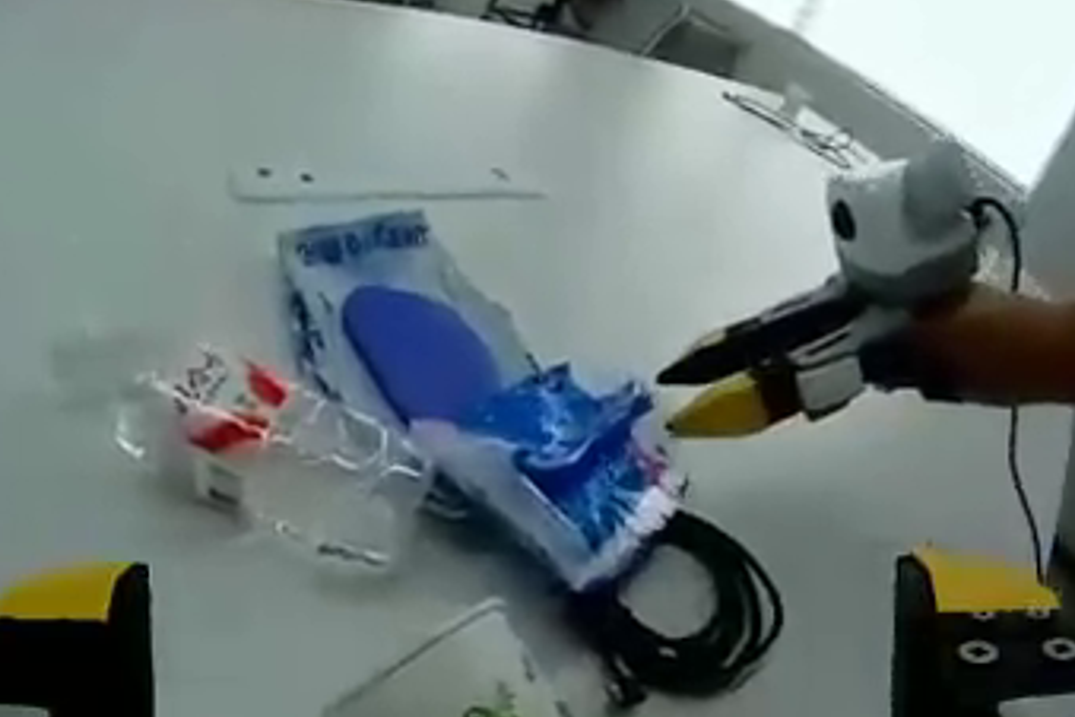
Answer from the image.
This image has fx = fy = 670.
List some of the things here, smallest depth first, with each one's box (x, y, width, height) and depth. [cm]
1. clear plastic bottle: [54, 333, 377, 241]; 23.6 cm
2. black coiled cable: [571, 511, 212, 196]; 27.9 cm
3. crumpled blue wrapper: [409, 365, 276, 228]; 28.5 cm
4. blue plastic package: [279, 209, 403, 384]; 37.3 cm
5. white plastic strip: [228, 162, 317, 41]; 46.9 cm

